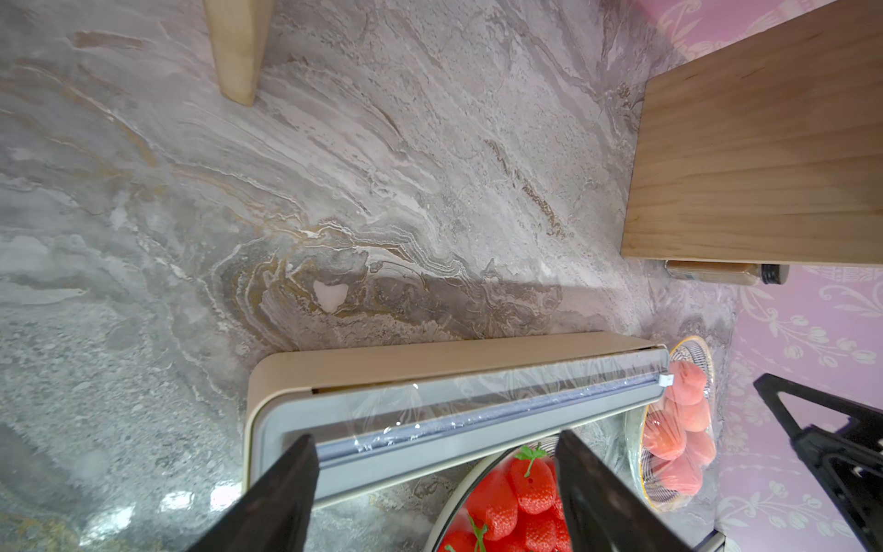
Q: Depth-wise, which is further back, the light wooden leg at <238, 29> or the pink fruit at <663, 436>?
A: The pink fruit is further.
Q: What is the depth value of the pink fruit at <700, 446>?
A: I'd say 15.2 in.
